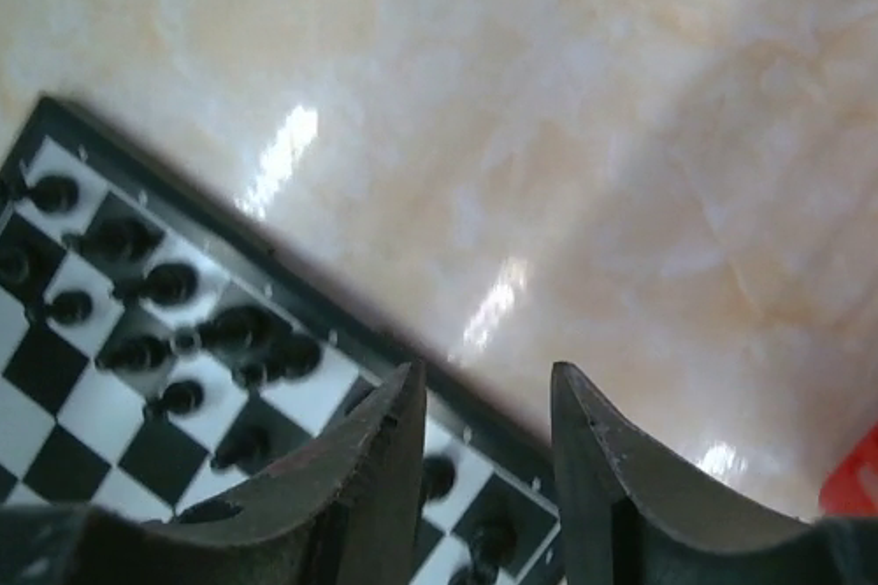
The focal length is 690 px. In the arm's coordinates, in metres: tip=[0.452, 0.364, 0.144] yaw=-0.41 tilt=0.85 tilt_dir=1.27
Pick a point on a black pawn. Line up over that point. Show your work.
Black pawn: at (183, 396)
Where the gripper would land: (531, 327)
Gap right in the image ≈ -0.134 m
Gap up in the image ≈ -0.028 m
Image right, in the arm's axes = (cos(yaw), sin(yaw)) = (cos(-0.41), sin(-0.41)) = (0.917, -0.399)
Image up, in the arm's axes = (-sin(yaw), cos(yaw)) = (0.399, 0.917)
Move = gap right × image right + gap up × image up = -0.134 × (0.917, -0.399) + (-0.028) × (0.399, 0.917) = (-0.134, 0.028) m
Target = tip + move = (0.452, 0.364) + (-0.134, 0.028) = (0.318, 0.392) m
Distance to move = √((-0.134)² + 0.028²) = 0.137 m
Lined up before moving (within 0.02 m)? 0.137 ≥ 0.02, so no
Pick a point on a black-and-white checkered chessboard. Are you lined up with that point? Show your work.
Black-and-white checkered chessboard: at (43, 427)
Where the gripper would land: (531, 327)
Gap right in the image ≈ -0.203 m
Gap up in the image ≈ -0.046 m
Image right, in the arm's axes = (cos(yaw), sin(yaw)) = (cos(-0.41), sin(-0.41)) = (0.917, -0.399)
Image up, in the arm's axes = (-sin(yaw), cos(yaw)) = (0.399, 0.917)
Move = gap right × image right + gap up × image up = -0.203 × (0.917, -0.399) + (-0.046) × (0.399, 0.917) = (-0.205, 0.039) m
Target = tip + move = (0.452, 0.364) + (-0.205, 0.039) = (0.247, 0.403) m
Distance to move = √((-0.205)² + 0.039²) = 0.209 m
Lined up (within 0.02 m)? 0.209 ≥ 0.02, so no
